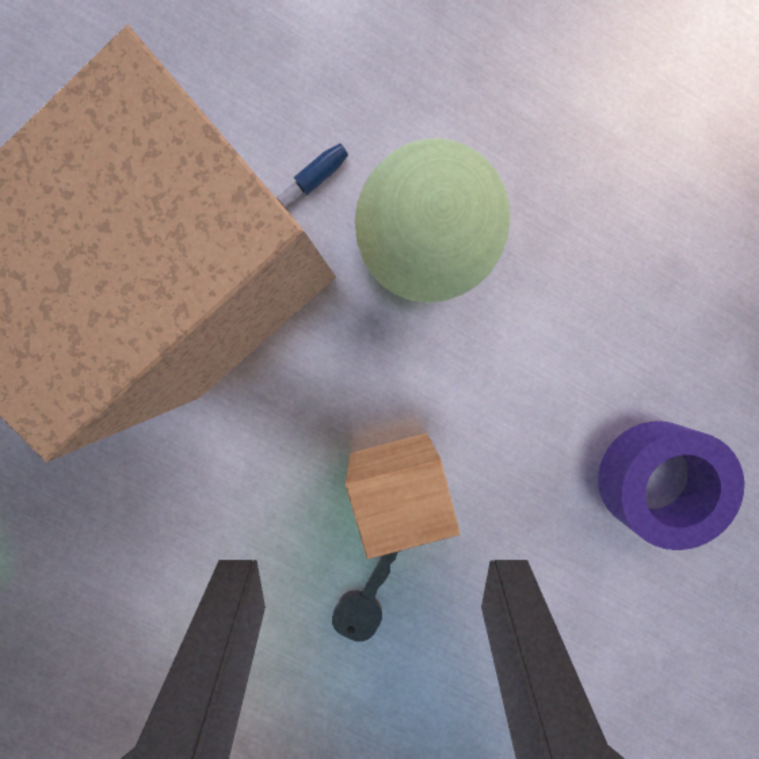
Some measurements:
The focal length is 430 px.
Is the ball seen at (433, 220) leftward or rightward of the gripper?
right

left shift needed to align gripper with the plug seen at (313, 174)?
yes

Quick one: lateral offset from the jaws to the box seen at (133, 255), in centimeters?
5.2 cm left

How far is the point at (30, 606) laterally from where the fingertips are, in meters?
0.161 m left

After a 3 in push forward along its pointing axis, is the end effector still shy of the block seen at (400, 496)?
no

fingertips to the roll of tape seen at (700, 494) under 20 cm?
yes

